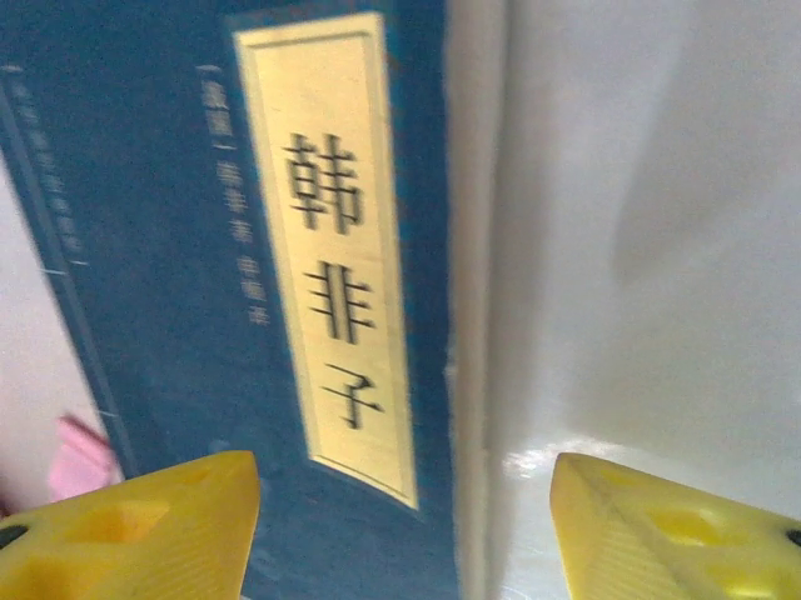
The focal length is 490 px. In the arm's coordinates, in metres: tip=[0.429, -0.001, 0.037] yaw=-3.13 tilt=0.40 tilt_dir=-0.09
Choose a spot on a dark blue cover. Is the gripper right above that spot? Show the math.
Dark blue cover: pixel (109, 150)
Spot straight below the gripper: (433, 426)
Offset right in the picture ≈ -0.083 m
Offset up in the picture ≈ 0.054 m
Picture right, in the arm's axes = (cos(yaw), sin(yaw)) = (cos(-3.13), sin(-3.13)) = (-1.000, -0.012)
Picture up, in the arm's axes = (-sin(yaw), cos(yaw)) = (0.012, -1.000)
Move = offset right × picture right + offset up × picture up = -0.083 × (-1.000, -0.012) + 0.054 × (0.012, -1.000) = (0.084, -0.053) m
Goal = tip + move = (0.429, -0.001) + (0.084, -0.053) = (0.513, -0.054) m
Distance to move = √(0.084² + (-0.053)²) = 0.099 m
Lined up (within 0.02 m)? 0.099 ≥ 0.02, so no
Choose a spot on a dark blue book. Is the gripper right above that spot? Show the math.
Dark blue book: pixel (227, 165)
Spot straight below the gripper: (433, 426)
Offset right in the picture ≈ -0.047 m
Offset up in the picture ≈ 0.054 m
Picture right, in the arm's axes = (cos(yaw), sin(yaw)) = (cos(-3.13), sin(-3.13)) = (-1.000, -0.012)
Picture up, in the arm's axes = (-sin(yaw), cos(yaw)) = (0.012, -1.000)
Move = offset right × picture right + offset up × picture up = -0.047 × (-1.000, -0.012) + 0.054 × (0.012, -1.000) = (0.048, -0.053) m
Goal = tip + move = (0.429, -0.001) + (0.048, -0.053) = (0.477, -0.054) m
Distance to move = √(0.048² + (-0.053)²) = 0.072 m
Lined up (within 0.02 m)? 0.072 ≥ 0.02, so no
